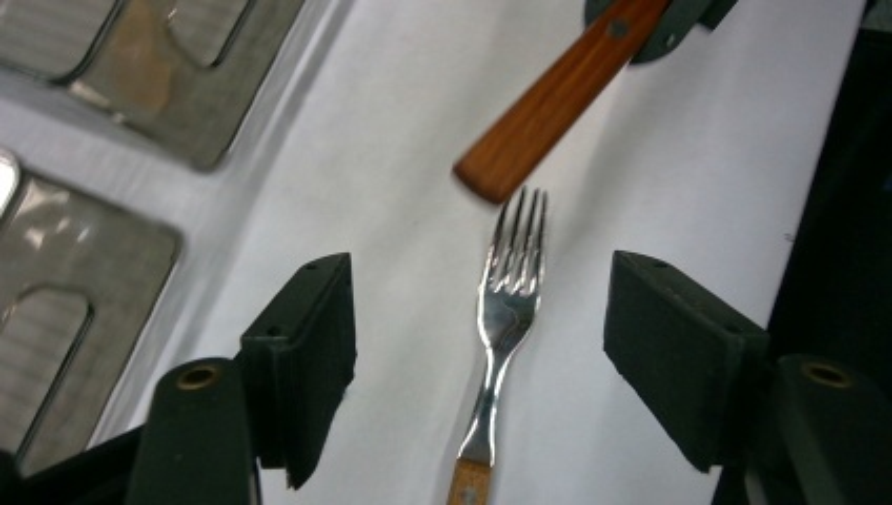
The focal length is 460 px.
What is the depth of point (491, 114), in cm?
20.4
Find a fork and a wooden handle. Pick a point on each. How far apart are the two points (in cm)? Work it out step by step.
Fork: pixel (516, 257), depth ≈ 18.9 cm
Wooden handle: pixel (505, 152), depth ≈ 11.0 cm
Gap in the image plane ≈ 3.0 cm
Depth gap = 18.9 - 11.0 = 7.9 cm
Distance = sqrt(gap in the image plane^2 + depth gap^2) = sqrt(3.0^2 + 7.9^2) = 8.5 cm
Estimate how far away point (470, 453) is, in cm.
17.1
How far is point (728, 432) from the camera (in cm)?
6.9
